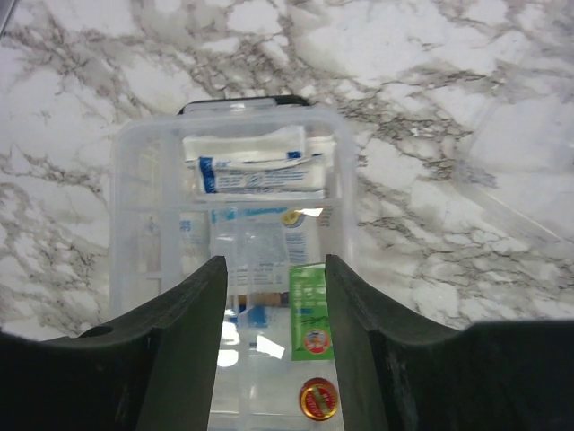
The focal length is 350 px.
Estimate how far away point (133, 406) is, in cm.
6.3
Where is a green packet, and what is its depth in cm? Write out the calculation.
Position in the image: (311, 345)
Opposite edges: (308, 265), (312, 359)
Size in the image = √((312 − 308)² + (359 − 265)²) = 94 px
True size ≈ 5.7 cm
Depth = focal length × true size / size in the image = 350 × 5.7 / 94 = 21.2 cm
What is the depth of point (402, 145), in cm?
33.9
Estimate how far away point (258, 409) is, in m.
0.338
